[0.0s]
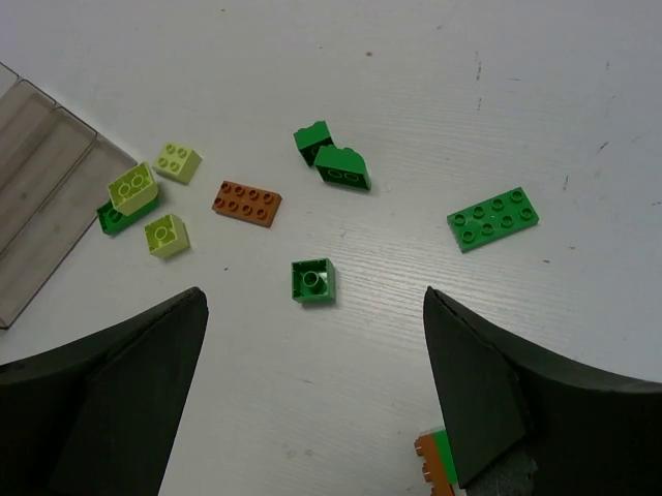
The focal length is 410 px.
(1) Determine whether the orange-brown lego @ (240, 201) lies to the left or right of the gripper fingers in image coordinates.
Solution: left
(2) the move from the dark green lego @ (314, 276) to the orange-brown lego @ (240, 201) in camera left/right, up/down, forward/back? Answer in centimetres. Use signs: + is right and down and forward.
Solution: (-7.2, -6.8, +5.0)
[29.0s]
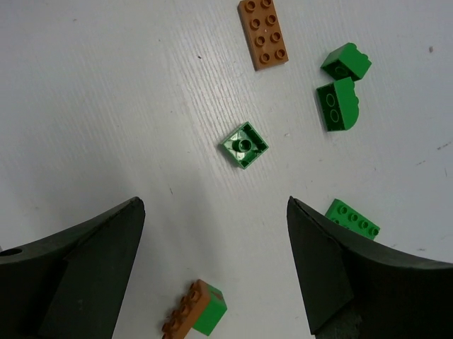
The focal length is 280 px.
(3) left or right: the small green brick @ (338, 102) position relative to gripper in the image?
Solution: right
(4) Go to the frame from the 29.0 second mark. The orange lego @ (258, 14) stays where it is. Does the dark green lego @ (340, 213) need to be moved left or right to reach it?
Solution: left
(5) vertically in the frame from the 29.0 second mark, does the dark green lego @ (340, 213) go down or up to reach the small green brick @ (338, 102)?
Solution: up
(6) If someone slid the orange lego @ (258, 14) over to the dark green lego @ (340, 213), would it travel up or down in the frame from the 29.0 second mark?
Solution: down
